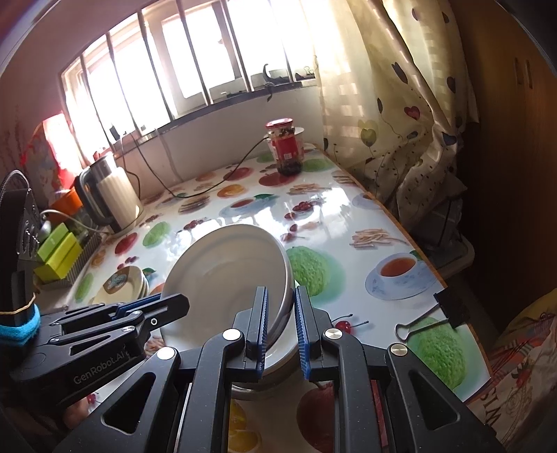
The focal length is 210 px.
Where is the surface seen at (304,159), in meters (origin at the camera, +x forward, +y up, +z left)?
(0.579, 0.220, -0.075)

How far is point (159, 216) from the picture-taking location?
0.54 metres

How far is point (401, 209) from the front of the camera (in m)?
0.51

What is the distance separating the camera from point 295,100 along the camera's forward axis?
596mm

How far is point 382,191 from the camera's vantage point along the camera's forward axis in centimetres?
52.6

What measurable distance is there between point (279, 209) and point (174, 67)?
671mm

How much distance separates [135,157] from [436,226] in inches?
41.46

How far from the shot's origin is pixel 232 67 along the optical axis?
575 millimetres

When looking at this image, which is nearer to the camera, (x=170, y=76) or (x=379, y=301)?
(x=379, y=301)

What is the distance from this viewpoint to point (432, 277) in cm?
21.3

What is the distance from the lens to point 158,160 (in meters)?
0.65

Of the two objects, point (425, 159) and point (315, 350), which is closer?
point (315, 350)

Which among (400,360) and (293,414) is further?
(293,414)

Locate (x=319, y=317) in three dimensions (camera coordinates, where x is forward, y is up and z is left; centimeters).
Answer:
(9.1, -3.6, -1.9)

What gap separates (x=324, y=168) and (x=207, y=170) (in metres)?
0.42

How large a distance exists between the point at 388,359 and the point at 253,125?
2.343 feet

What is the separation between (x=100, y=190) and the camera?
0.43 m
